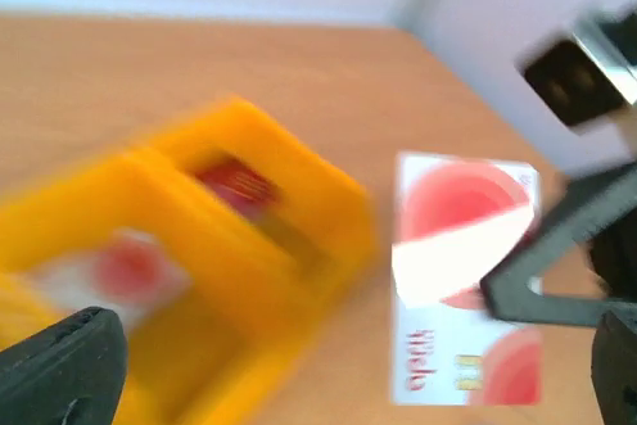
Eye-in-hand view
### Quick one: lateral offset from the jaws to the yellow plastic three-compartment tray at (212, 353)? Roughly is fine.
4 inches to the left

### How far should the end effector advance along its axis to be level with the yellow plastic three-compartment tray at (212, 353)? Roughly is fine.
Around 7 inches

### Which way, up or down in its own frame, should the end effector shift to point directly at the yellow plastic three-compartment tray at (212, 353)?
Down

